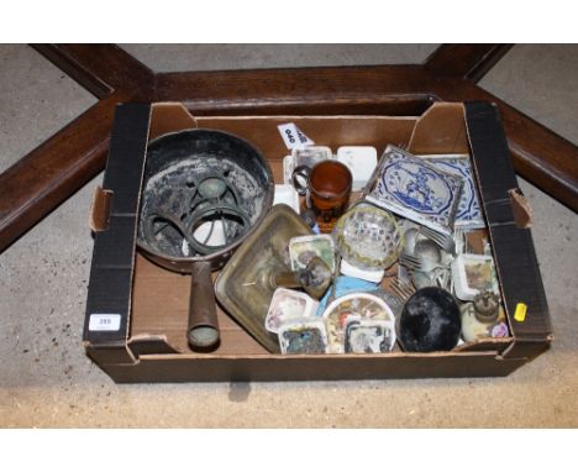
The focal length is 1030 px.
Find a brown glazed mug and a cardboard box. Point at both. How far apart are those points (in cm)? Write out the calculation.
Brown glazed mug: at (325, 190), depth ≈ 135.0 cm
Cardboard box: at (162, 295), depth ≈ 139.0 cm
Difference across the image ≈ 26.1 cm
Depth difference = 139.0 − 135.0 = 4.0 cm
Distance = √(difference across the image² + depth difference²) = √(26.1² + 4.0²) = 26.4 cm
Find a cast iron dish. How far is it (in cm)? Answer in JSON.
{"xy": [201, 210], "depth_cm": 135.8}
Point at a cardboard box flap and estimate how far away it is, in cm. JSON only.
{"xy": [117, 230], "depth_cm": 125.0}
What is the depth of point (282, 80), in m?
1.477
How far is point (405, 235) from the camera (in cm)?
139.0
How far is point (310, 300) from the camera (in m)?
1.331
